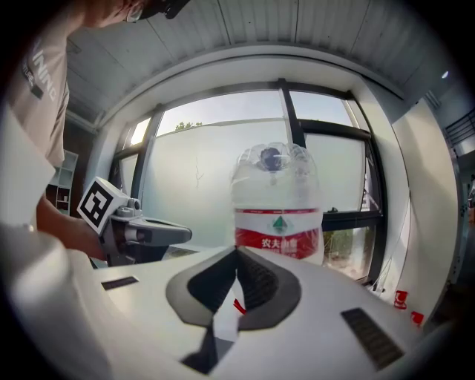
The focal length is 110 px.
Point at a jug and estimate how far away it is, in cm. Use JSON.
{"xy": [276, 205], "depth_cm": 20.0}
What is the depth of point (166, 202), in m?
1.02
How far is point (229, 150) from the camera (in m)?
0.97
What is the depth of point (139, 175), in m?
1.07
